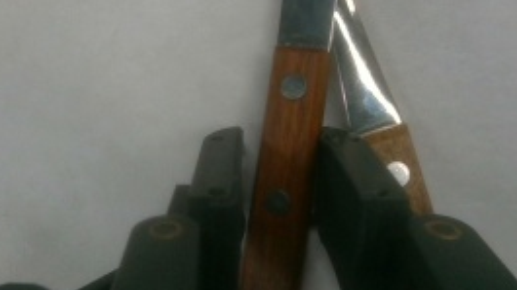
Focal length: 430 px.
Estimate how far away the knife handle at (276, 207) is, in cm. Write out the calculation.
Real size: about 1.1 cm
Edges: (252, 204), (308, 213)
Size in pixels = sqrt((308 - 252)^2 + (213 - 204)^2) = 57 px
Depth = focal length * real size / size in pixels = 430 * 1.1 / 57 = 8.3 cm
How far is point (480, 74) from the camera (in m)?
0.11
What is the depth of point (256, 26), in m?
0.11
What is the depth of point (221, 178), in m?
0.07
